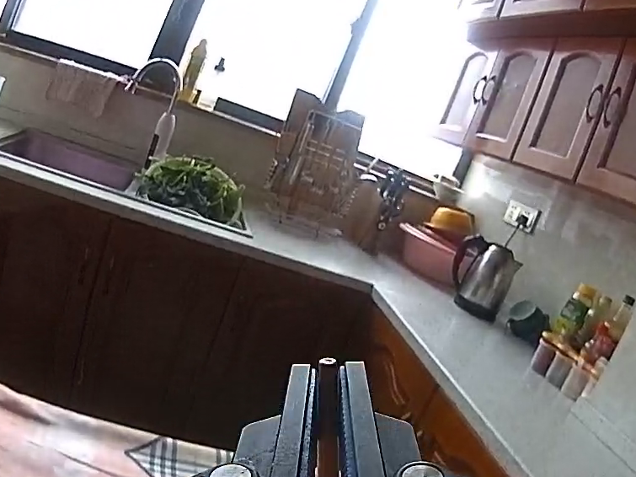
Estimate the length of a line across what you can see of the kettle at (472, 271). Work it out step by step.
Physical span ~ 19.3 cm
Edges: (453, 261), (508, 290)
Span in pixels = sqrt((508 - 453)**2 + (290 - 261)**2) = 62 px
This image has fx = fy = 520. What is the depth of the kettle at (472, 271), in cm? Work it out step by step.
Depth = focal length * physical span / span in pixels = 520 * 19.3 / 62 = 161.9 cm
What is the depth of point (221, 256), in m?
1.299
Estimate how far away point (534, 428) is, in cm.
85.5
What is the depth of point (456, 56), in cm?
192.1
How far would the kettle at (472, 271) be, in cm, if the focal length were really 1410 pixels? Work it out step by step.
Depth = focal length * physical span / span in pixels = 1410 * 19.3 / 62 = 438.9 cm
